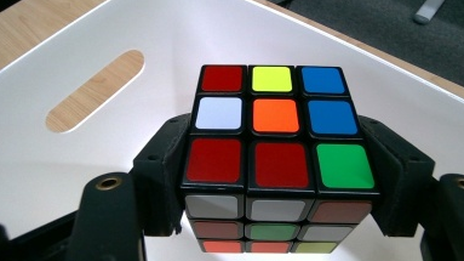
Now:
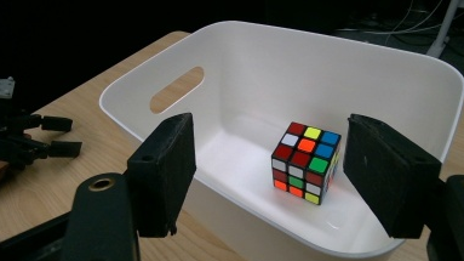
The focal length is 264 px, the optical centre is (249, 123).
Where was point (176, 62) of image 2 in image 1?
[87, 50]
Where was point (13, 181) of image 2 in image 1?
out of view
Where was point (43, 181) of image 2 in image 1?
out of view
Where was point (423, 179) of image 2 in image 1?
on the gripper
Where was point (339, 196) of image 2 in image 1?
hidden
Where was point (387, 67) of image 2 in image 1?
[441, 121]
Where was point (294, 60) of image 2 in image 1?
[286, 61]
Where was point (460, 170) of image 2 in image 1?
out of view
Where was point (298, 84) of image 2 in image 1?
hidden
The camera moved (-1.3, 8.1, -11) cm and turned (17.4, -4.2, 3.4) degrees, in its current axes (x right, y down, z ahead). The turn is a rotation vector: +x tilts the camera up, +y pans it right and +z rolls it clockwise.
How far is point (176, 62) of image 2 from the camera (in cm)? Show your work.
Match in image 1: (87, 50)
Lens distortion: small
Corrected for the turn = (87, 50) rotated by (-17.4, 4.2, -3.4) degrees = (115, 142)
Shift in y = 142 − 62 = 80 px
Pixels from centre = 142 − 123 = 19 px
Depth = (focal length × move down − pixels from centre × move ahead) / shift = (264 × 8.1 − 19 × (-11)) / 80 = (2138.4 − (-209)) / 80 = 2347.4 / 80 = 29.3 cm
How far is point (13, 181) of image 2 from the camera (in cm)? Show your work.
Match in image 1: out of view, so can't triangulate
Depth ≈ 38.3 cm
